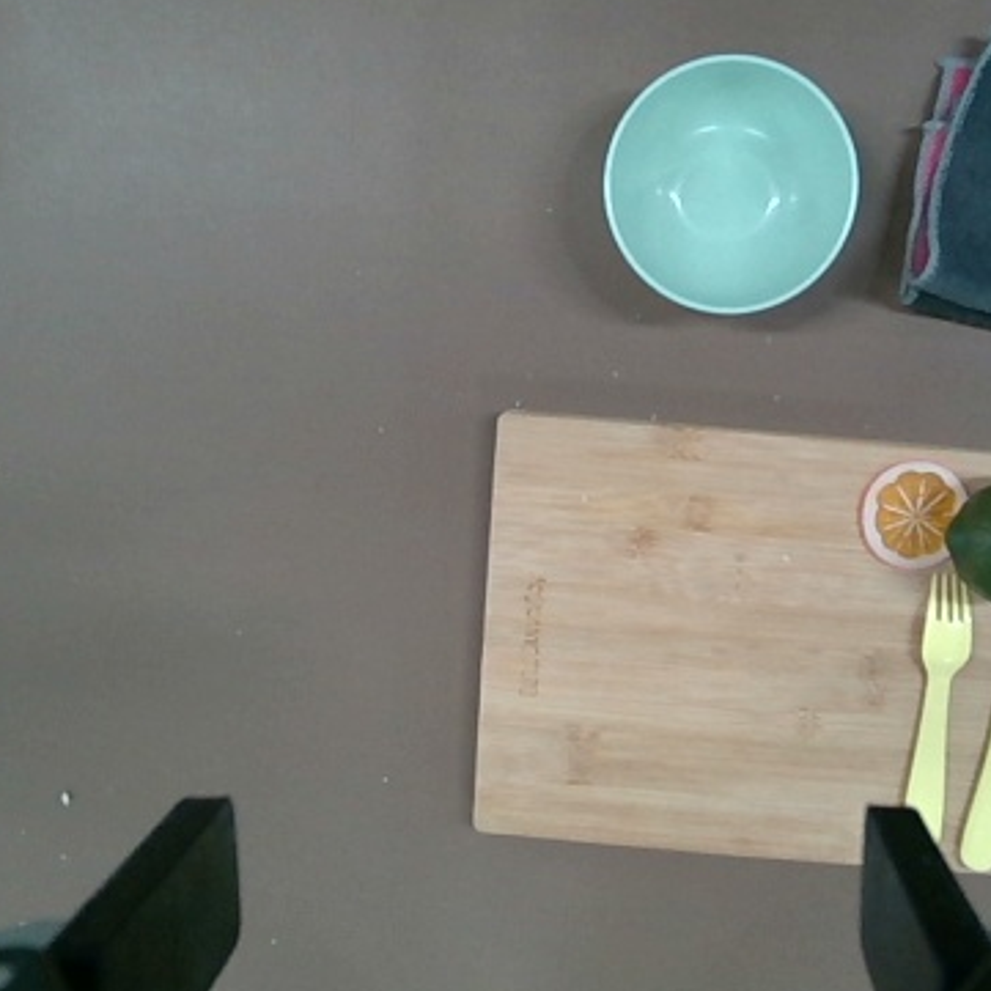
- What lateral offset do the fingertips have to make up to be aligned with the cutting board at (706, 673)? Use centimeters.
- Just about 5.7 cm right.
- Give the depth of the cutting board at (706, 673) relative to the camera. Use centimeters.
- 57.8 cm from the camera.
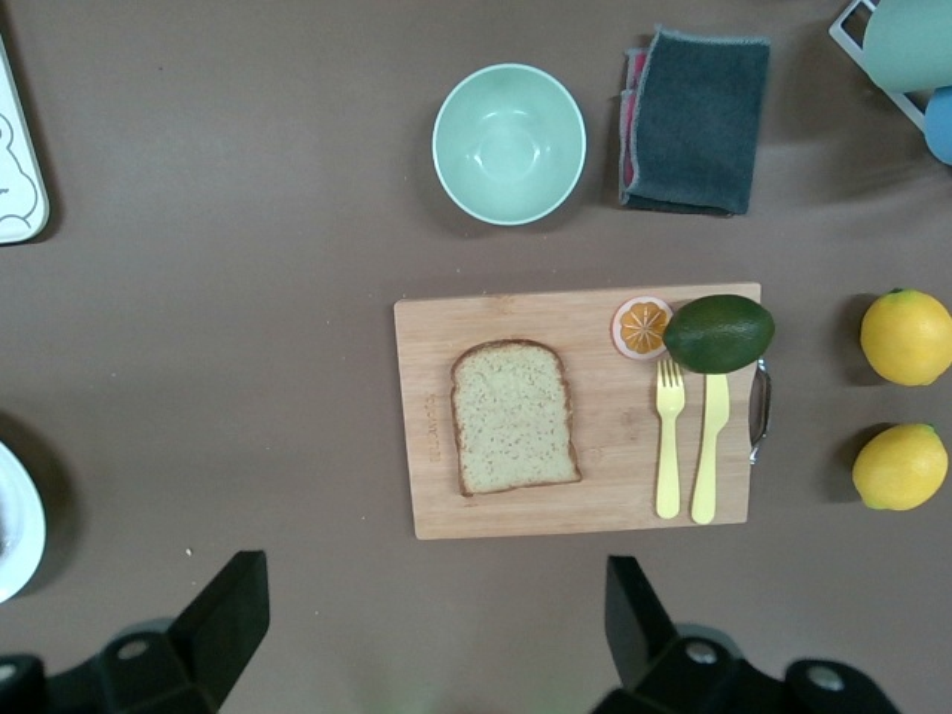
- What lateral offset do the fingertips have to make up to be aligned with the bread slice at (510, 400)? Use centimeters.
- Just about 4.3 cm right.
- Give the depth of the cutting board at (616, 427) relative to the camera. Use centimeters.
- 54.3 cm from the camera.
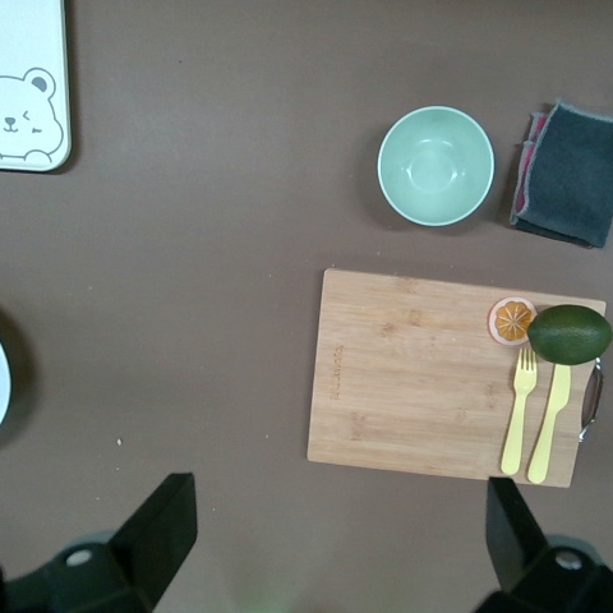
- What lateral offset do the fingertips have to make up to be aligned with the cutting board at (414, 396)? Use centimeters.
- Just about 5.8 cm right.
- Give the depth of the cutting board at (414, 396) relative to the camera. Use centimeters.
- 59.3 cm from the camera.
